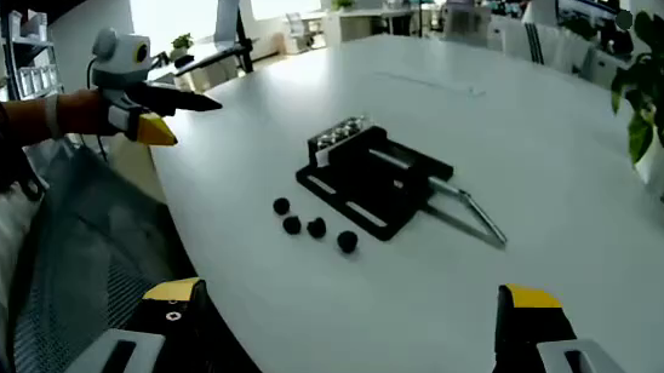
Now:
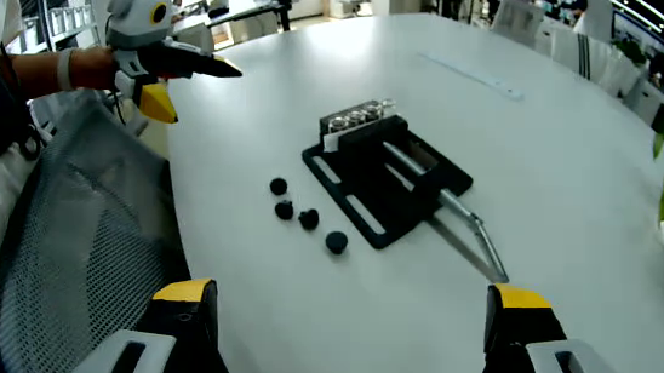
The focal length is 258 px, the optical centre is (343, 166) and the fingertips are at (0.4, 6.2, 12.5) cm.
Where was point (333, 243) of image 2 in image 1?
[344, 242]
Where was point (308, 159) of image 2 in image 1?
[302, 178]
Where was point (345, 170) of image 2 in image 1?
[339, 181]
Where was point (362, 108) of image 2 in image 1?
[344, 124]
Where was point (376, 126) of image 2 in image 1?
[359, 138]
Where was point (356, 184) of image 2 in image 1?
[350, 192]
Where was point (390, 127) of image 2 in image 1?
[372, 136]
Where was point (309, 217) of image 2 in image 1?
[316, 226]
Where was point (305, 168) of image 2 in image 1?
[302, 187]
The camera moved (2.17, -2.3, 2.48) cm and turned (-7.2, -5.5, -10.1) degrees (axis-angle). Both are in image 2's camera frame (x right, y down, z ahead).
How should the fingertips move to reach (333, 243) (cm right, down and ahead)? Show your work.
In image 1: (344, 242)
Lens distortion: small
Without the rotation = (344, 242) rotated by (7.2, 5.5, 10.1) degrees = (358, 209)
Parallax in y = 209 - 243 = -34 px
Pixels from centre = 209 - 166 = 43 px
Depth = (focal length · move down - pixels from centre · move ahead) / parallax = (258 · (-2.3) - 43 · 2.48) / (-34) = (-593.4 - 106.64) / (-34) = -700.04 / (-34) = 20.6 cm
Right of the camera ≈ -0.8 cm
Down from the camera ≈ 6.4 cm
From the fingertips = (right, down, depth) - fingertips = (-0.8, 6.4, 20.6) - (0.4, 6.2, 12.5) = (-1.2, 0.2, 8.1) cm
Would the fingertips close on that exact spot? no
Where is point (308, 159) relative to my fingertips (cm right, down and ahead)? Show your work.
In image 1: (302, 178)
Lens distortion: small
Without the rotation = (302, 178) rotated by (7.2, 5.5, 10.1) degrees = (328, 141)
Parallax in x = 328 - 308 = 20 px
Pixels from centre = 328 - 343 = -15 px
Depth = (focal length · move right - pixels from centre · move ahead) / parallax = (258 · 2.17 - (-15) · 2.48) / 20 = (559.86 - (-37.2)) / 20 = 597.06 / 20 = 29.9 cm
Right of the camera = (x - centre x) · depth / focal length = (308 - 343) · 29.9 / 258 = -4.1 cm
Down from the camera = (y - centre y) · depth / focal length = (159 - 166) · 29.9 / 258 = -0.8 cm
From the fingertips = (right, down, depth) - fingertips = (-4.1, -0.8, 29.9) - (0.4, 6.2, 12.5) = (-4.5, -7.0, 17.4) cm
Would the fingertips close on that exact spot? no
